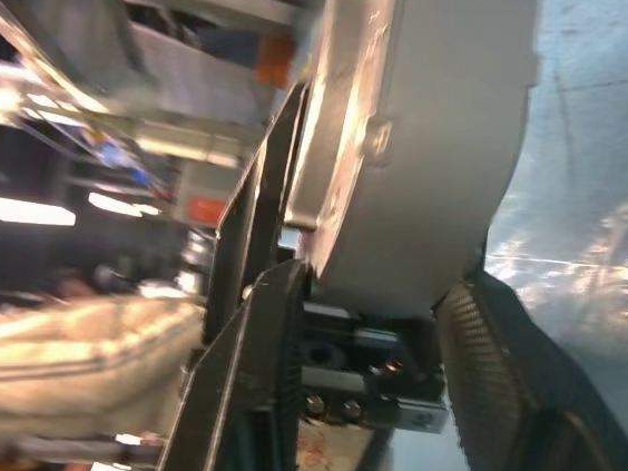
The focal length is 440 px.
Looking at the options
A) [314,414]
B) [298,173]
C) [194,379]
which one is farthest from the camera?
[314,414]

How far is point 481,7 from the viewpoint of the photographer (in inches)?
2.70

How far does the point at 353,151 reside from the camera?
70 millimetres

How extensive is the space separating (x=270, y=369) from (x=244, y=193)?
0.188 ft

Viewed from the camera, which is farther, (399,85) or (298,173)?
(298,173)

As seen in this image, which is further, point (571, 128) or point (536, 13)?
point (571, 128)

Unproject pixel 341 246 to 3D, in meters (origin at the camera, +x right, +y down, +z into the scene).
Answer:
(0.005, 0.002, 0.075)

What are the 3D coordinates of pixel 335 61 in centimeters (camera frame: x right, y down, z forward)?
(0.4, -3.2, 7.9)

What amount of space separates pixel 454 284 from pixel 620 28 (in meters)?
0.12

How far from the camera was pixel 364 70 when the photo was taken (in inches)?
2.83

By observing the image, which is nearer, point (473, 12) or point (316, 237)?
point (473, 12)

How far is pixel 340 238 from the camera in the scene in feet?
0.24

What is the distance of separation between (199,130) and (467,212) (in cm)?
72.5

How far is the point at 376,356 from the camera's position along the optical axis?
11.9 cm

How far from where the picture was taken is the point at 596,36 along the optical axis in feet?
0.47

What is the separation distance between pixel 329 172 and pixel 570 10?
0.433 ft

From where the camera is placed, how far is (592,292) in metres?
0.13

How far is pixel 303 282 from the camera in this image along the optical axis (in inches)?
3.23

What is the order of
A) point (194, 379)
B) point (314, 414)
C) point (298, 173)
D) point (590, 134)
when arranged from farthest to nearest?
point (590, 134)
point (314, 414)
point (298, 173)
point (194, 379)

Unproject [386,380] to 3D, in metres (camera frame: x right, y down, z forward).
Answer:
(0.019, 0.038, 0.116)

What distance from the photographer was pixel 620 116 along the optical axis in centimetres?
13.0
